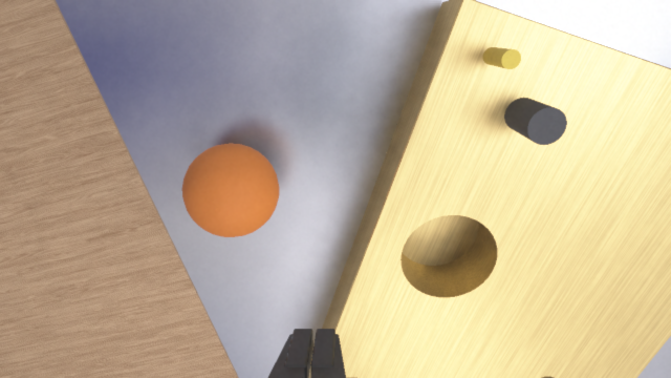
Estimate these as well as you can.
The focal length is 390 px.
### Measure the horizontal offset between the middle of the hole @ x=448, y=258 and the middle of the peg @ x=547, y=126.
Approx. 6 centimeters.

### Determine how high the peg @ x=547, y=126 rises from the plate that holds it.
Approx. 2 centimeters.

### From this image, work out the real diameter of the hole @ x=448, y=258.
Approx. 4 centimeters.

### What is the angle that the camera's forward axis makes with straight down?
Approx. 22 degrees.

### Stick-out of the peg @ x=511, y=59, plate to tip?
Approx. 2 centimeters.

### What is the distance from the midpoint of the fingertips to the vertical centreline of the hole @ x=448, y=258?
Approx. 5 centimeters.

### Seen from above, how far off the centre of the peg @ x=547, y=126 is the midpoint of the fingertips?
Approx. 10 centimeters.

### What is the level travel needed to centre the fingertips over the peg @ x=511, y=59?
Approx. 10 centimeters.

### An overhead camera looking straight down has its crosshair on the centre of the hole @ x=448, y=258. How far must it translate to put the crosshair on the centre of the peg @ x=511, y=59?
Approx. 8 centimeters.

